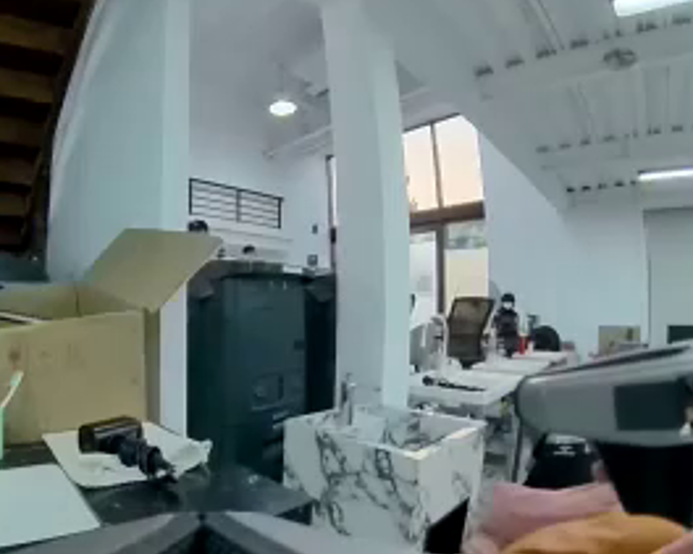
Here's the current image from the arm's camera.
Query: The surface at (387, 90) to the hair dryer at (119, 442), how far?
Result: I get 173.8 cm.
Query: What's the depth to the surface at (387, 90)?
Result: About 176.9 cm from the camera.
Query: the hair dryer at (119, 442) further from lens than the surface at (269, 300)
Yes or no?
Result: no
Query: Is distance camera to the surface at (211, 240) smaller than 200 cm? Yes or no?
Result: yes
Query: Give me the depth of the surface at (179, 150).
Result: Estimated at 115.8 cm.
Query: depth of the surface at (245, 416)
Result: I'd say 131.5 cm.
